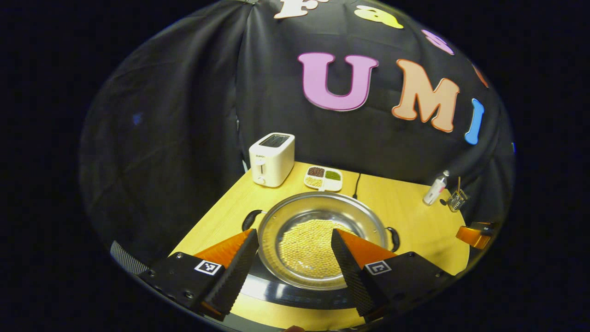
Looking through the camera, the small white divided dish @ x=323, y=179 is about 58.7 cm away.
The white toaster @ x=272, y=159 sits 48.7 cm from the camera.
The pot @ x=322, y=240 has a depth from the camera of 29.7 cm.
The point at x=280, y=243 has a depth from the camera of 28.6 cm.
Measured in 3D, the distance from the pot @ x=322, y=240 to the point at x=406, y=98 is 62.5 cm.
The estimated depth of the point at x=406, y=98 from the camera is 39.0 cm.
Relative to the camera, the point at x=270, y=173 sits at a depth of 51.7 cm.
